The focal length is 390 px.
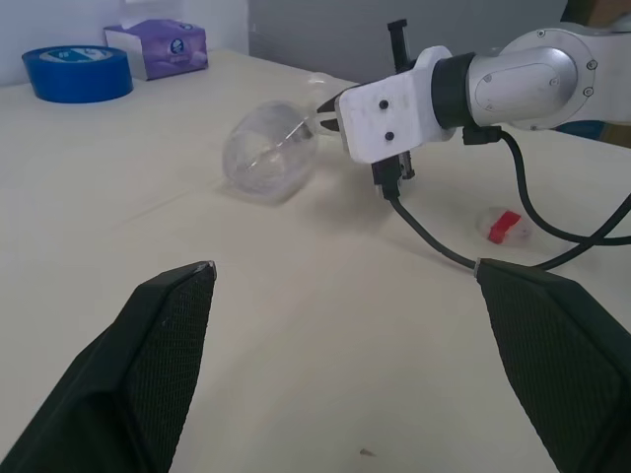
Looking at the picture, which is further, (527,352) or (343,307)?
(343,307)

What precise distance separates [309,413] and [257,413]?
2.3 centimetres

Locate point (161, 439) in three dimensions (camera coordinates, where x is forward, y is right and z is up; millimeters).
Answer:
(67, -27, -35)

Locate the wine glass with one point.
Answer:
(268, 154)

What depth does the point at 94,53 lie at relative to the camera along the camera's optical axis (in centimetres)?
52.6

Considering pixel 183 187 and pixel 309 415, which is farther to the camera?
pixel 183 187

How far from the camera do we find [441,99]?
240mm

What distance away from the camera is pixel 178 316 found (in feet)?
0.254

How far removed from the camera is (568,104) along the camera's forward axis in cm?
21.6

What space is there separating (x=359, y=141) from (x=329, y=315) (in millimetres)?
108

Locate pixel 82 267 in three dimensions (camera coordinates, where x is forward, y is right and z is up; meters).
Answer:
(0.245, -0.148, -0.018)

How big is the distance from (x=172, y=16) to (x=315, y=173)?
0.435 m

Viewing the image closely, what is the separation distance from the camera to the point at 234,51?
2.473 ft

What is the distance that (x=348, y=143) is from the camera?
0.797ft

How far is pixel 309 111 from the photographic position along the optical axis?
12.86 inches

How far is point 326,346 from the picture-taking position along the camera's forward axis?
21.1cm

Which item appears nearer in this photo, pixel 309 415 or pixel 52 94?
pixel 309 415

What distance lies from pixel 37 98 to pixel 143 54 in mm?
149
